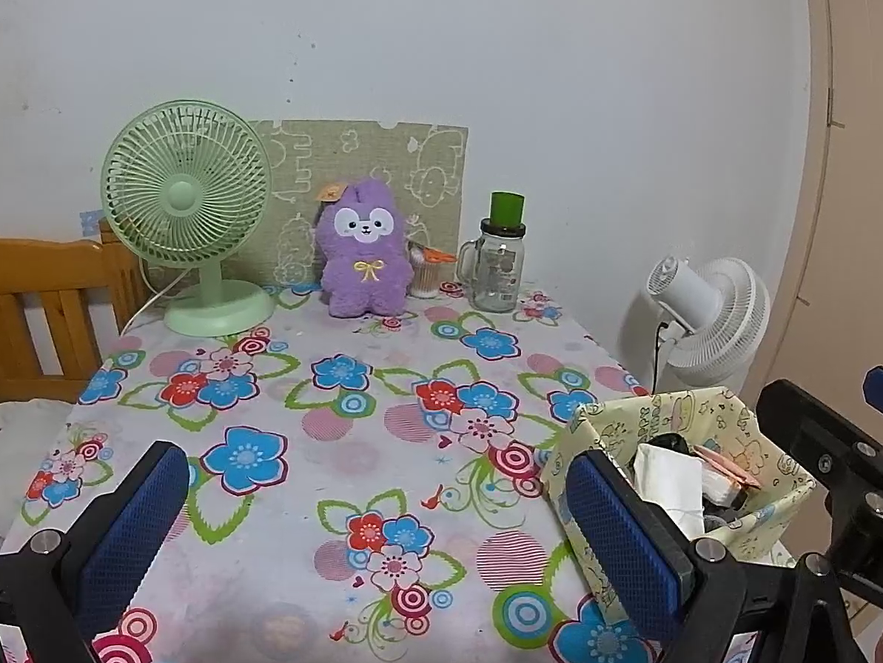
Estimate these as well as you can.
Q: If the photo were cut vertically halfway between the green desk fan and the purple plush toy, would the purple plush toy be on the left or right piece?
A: right
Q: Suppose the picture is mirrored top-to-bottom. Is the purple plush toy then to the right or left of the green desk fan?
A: right
